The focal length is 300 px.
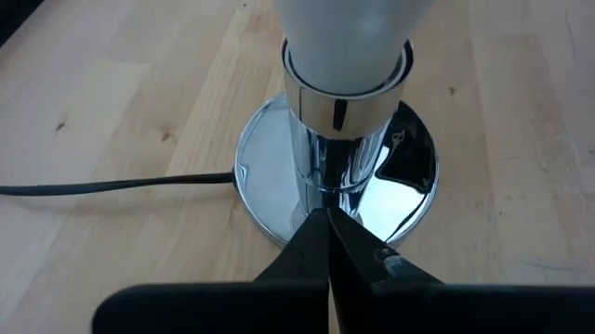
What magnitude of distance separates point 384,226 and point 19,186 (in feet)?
0.64

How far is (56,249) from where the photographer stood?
0.483 feet

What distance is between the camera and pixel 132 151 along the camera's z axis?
0.17 m

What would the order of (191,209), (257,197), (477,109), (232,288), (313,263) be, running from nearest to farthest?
(232,288) < (313,263) < (257,197) < (191,209) < (477,109)

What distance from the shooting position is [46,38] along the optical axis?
8.94 inches

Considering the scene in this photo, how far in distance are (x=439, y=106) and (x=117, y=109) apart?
19.8cm

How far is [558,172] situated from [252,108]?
169 millimetres

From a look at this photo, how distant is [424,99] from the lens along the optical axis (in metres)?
0.18

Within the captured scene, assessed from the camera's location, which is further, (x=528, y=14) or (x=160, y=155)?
(x=528, y=14)

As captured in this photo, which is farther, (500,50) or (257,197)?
(500,50)

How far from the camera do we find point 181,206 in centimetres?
15.5

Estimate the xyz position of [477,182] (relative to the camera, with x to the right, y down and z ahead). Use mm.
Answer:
(91, 6, 153)

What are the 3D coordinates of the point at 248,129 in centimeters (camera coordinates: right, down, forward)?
(-2.6, -2.1, 15.5)

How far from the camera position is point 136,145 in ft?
0.57

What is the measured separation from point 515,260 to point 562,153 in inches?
2.74

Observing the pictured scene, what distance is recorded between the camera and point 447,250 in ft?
0.45

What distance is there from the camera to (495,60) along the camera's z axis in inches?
7.58
